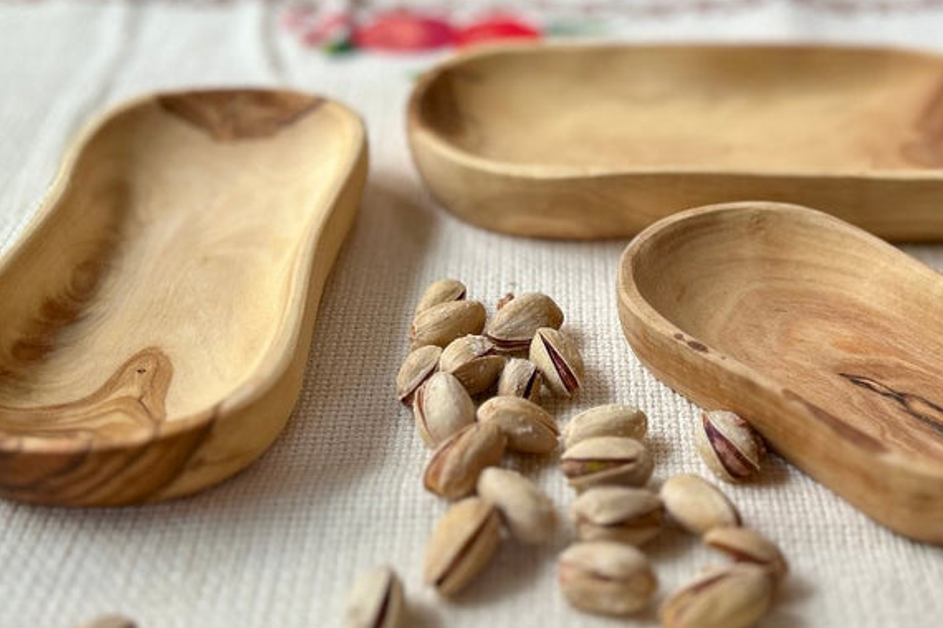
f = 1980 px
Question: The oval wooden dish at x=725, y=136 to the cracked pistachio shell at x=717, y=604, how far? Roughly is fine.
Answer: The estimated distance from the cracked pistachio shell at x=717, y=604 to the oval wooden dish at x=725, y=136 is 183 millimetres.

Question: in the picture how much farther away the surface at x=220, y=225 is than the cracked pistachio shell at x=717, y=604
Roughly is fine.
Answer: Relative to the camera, the surface at x=220, y=225 is deeper than the cracked pistachio shell at x=717, y=604 by 111 millimetres.

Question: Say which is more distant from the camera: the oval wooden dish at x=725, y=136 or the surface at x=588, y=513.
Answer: Comparing the surface at x=588, y=513 and the oval wooden dish at x=725, y=136, the more distant object is the oval wooden dish at x=725, y=136.

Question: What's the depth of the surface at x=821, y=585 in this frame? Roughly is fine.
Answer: The surface at x=821, y=585 appears at a camera distance of 385 millimetres.

